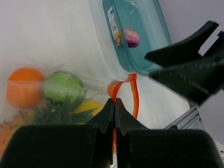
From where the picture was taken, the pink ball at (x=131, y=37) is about 44.9 cm away.
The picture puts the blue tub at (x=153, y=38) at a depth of 61.8 cm.
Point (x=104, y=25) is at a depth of 47.8 cm.
